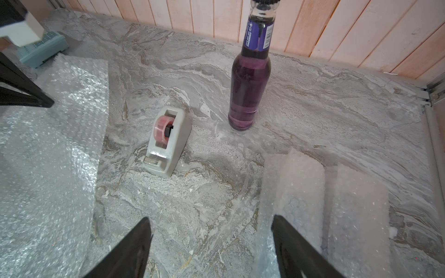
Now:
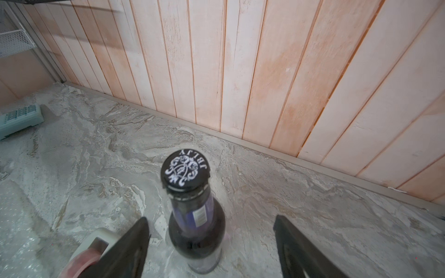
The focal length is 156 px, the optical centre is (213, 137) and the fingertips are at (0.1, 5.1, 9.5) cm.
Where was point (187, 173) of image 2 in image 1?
out of view
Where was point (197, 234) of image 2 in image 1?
[260, 56]
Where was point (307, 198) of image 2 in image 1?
[317, 82]
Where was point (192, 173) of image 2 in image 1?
out of view
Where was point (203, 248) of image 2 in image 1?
[256, 81]
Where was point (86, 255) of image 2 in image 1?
[164, 118]
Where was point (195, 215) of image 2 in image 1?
[267, 31]
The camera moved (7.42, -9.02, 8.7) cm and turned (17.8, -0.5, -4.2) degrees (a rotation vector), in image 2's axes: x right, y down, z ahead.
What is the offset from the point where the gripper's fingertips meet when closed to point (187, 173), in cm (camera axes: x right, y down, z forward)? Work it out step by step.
Same point in image 1: out of view, so can't triangulate
Depth by eye ≈ 8.5 cm
Right of the camera ≈ -1.4 cm
Down from the camera ≈ 1.8 cm
From the fingertips = (right, down, depth) − fingertips = (-1.4, 1.8, 8.5) − (0.1, 5.1, 9.5) = (-1.5, -3.3, -1.0) cm
Between the fingers? no
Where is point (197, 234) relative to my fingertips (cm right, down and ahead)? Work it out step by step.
Same point in image 1: (260, 56)
Lens distortion: small, but non-square pixels can throw off triangulation
Depth by eye ≈ 11.7 cm
Right of the camera ≈ -1.2 cm
Down from the camera ≈ 6.9 cm
From the fingertips = (right, down, depth) − fingertips = (-1.2, 6.9, 11.7) − (0.1, 5.1, 9.5) = (-1.3, 1.8, 2.2) cm
Between the fingers? no
